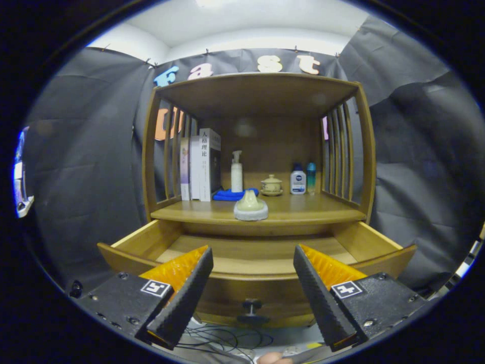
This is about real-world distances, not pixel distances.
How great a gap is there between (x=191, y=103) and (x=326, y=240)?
64.5 centimetres

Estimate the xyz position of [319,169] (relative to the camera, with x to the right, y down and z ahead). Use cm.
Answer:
(31.8, -6.0, 61.7)

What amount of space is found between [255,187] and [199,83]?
49.2 cm

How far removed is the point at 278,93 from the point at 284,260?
20.10 inches

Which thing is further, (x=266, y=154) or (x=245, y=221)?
(x=266, y=154)

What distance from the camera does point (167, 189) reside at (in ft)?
1.493

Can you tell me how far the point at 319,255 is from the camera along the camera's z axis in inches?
4.36

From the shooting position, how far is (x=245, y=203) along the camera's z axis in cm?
33.4

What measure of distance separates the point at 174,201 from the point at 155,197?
0.368 ft

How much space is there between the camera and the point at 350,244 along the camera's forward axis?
1.020 feet

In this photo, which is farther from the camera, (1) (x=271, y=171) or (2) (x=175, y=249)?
(1) (x=271, y=171)

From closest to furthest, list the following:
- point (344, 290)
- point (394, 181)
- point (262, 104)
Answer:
point (344, 290)
point (262, 104)
point (394, 181)

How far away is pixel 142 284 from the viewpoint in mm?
62

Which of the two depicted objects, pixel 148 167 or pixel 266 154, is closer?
pixel 148 167

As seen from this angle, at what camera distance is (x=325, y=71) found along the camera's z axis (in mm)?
972

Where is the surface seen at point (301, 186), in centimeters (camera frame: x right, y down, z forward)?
(22.9, 1.9, 60.8)

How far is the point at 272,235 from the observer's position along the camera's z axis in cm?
46.7

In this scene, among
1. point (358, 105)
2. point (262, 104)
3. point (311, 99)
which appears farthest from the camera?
point (262, 104)

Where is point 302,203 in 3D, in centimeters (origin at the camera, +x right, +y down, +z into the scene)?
(17.5, 7.4, 45.4)

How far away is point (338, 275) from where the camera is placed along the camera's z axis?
3.02 inches

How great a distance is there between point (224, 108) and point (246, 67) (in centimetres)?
102.2

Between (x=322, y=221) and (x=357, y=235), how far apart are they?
0.361 ft

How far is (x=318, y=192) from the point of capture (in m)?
0.623
